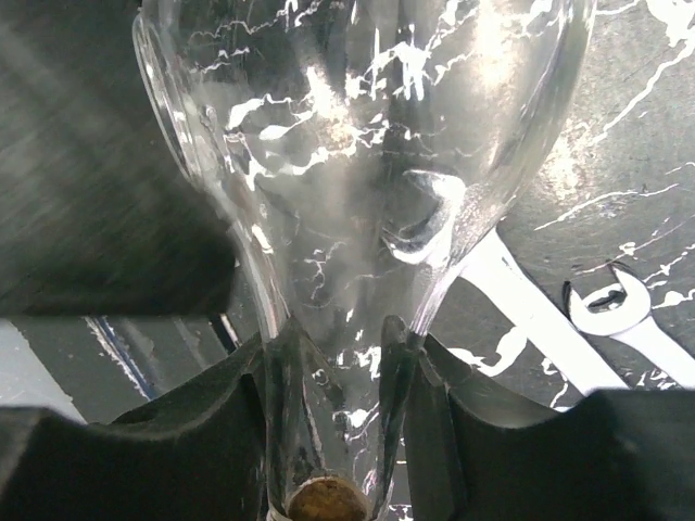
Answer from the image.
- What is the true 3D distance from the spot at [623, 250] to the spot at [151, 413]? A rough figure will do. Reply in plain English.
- Measured in 3D, the distance from the spot at [623, 250] to the spot at [151, 413] is 19 cm.
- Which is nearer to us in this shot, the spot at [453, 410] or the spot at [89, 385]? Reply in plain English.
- In this photo, of the spot at [453, 410] and the spot at [89, 385], the one closer to the camera is the spot at [453, 410].
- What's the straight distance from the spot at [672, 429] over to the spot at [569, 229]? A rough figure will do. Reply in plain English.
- The spot at [672, 429] and the spot at [569, 229] are 18 cm apart.
